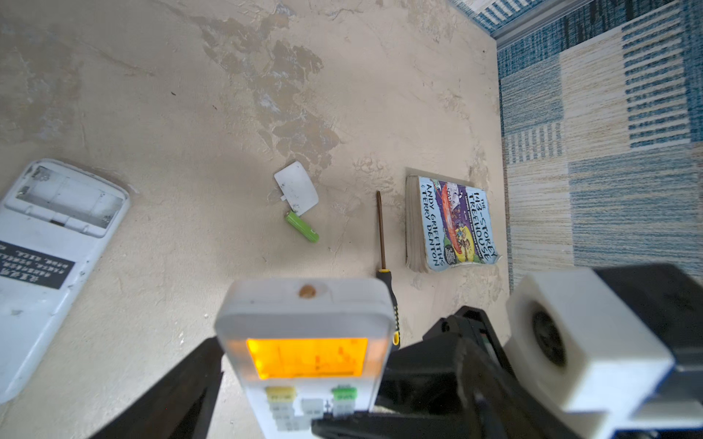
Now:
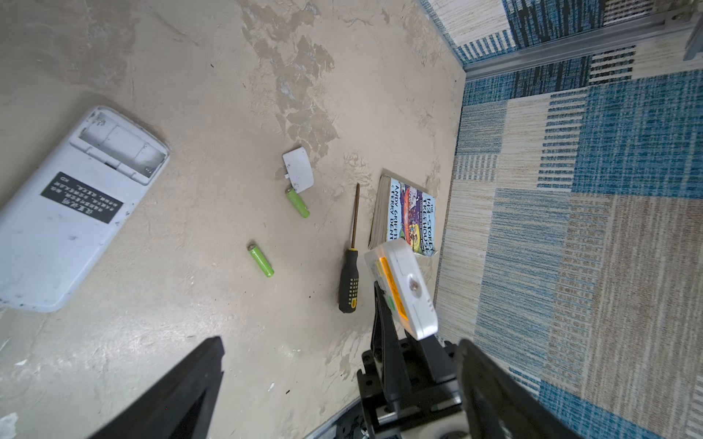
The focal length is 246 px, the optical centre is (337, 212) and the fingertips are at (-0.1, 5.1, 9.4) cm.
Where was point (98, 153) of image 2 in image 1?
[41, 211]
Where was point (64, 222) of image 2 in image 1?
[5, 296]
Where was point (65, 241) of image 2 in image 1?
[8, 318]
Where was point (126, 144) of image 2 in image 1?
[80, 195]
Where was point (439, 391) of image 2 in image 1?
out of view
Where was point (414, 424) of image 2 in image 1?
out of view
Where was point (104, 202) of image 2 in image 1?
[52, 265]
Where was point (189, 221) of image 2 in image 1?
[169, 269]
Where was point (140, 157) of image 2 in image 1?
[97, 207]
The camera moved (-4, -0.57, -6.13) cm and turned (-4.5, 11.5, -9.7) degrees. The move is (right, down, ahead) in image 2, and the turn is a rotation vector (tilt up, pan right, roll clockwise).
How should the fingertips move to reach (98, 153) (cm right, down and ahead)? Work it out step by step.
In image 1: (41, 211)
Lens distortion: small
Without the rotation = (41, 211) rotated by (4.5, -11.5, 9.7) degrees = (-119, 114)
Parallax in x = -119 - 98 = -217 px
Pixels from centre = -119 - 337 = -456 px
Depth = (focal length * move right - pixels from centre * move ahead) / parallax = (246 * (-4) - (-456) * (-6.13)) / (-217) = (-984 - 2795.28) / (-217) = -3779.28 / (-217) = 17.4 cm
Right of the camera ~ -17.0 cm
Down from the camera ~ -3.9 cm
From the fingertips = (right, down, depth) - fingertips = (-17.0, -3.9, 17.4) - (-0.1, 5.1, 9.4) = (-16.9, -9.0, 8.0) cm
If I closed now, would that point be between the fingertips? no
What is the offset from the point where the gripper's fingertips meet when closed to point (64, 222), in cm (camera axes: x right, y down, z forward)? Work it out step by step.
In image 1: (5, 296)
Lens distortion: small
Without the rotation = (5, 296) rotated by (4.5, -11.5, 9.7) degrees = (-193, 221)
Parallax in x = -193 - 64 = -257 px
Pixels from centre = -193 - 337 = -530 px
Depth = (focal length * move right - pixels from centre * move ahead) / parallax = (246 * (-4) - (-530) * (-6.13)) / (-257) = (-984 - 3248.9) / (-257) = -4232.9 / (-257) = 16.5 cm
Right of the camera = (x - centre x) * depth / focal length = (64 - 337) * 16.5 / 246 = -18.3 cm
Down from the camera = (y - centre y) * depth / focal length = (222 - 212) * 16.5 / 246 = 0.7 cm
From the fingertips = (right, down, depth) - fingertips = (-18.3, 0.7, 16.5) - (-0.1, 5.1, 9.4) = (-18.2, -4.4, 7.1) cm
If I closed now, would that point be between the fingertips? no
